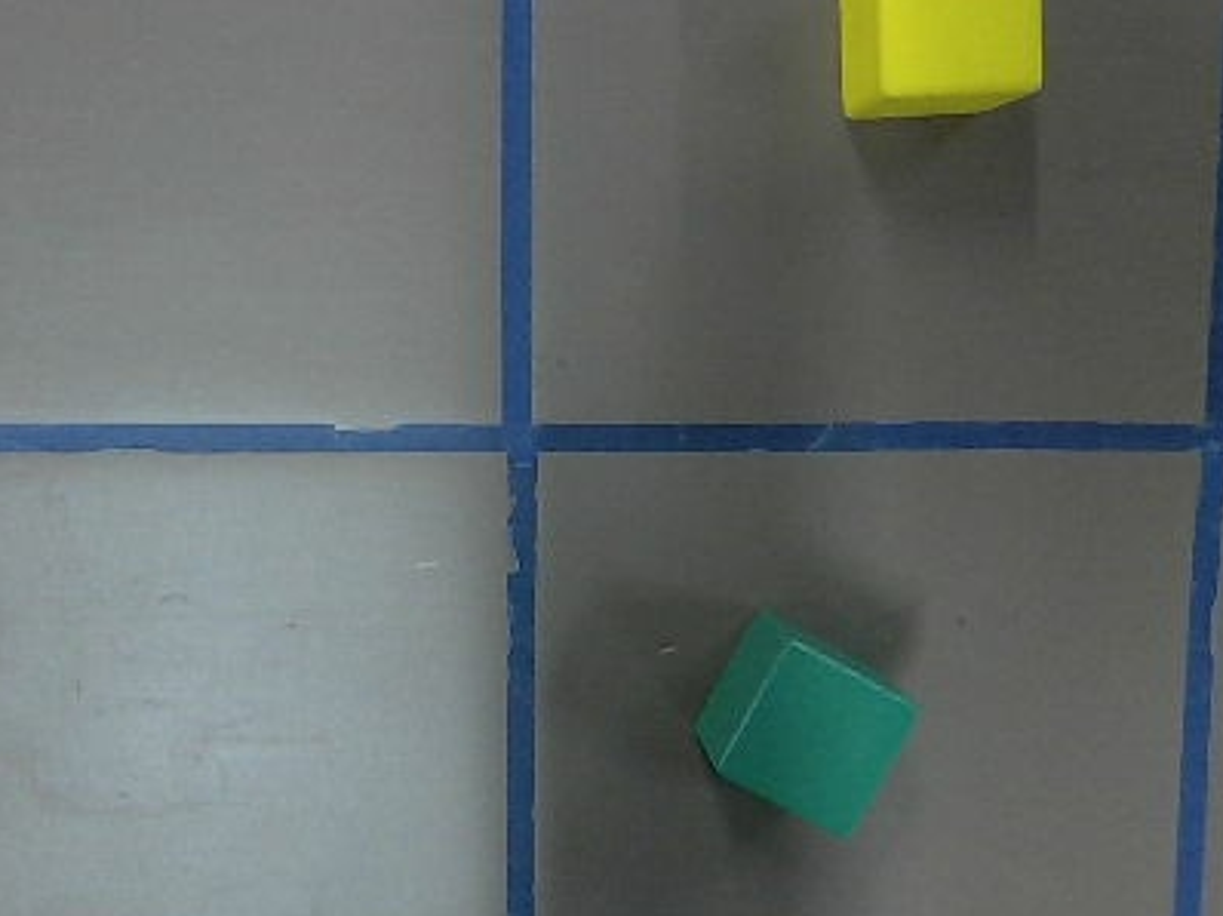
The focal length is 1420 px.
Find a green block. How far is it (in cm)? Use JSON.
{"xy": [797, 726], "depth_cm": 44.8}
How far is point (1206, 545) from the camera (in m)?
0.499
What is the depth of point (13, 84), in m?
0.468
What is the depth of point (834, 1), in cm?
47.6
